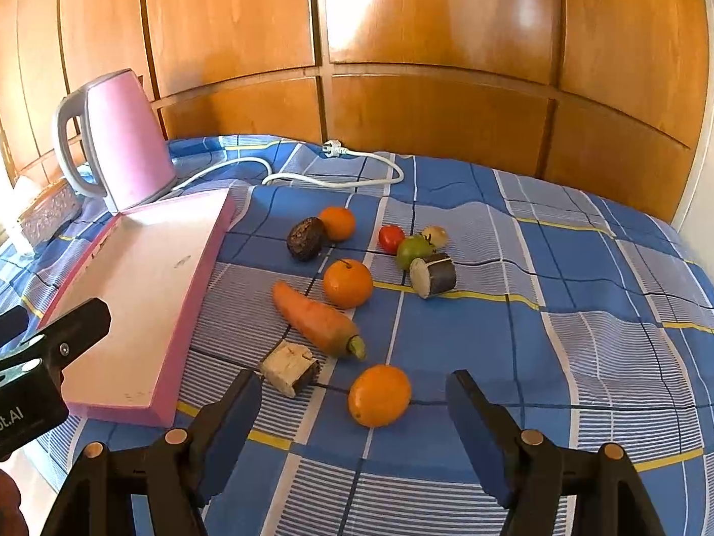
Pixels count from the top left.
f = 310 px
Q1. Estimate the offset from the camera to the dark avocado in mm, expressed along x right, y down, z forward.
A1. (-44, -45, 282)

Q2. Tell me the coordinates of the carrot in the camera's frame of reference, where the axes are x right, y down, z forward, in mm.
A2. (-23, 22, 209)

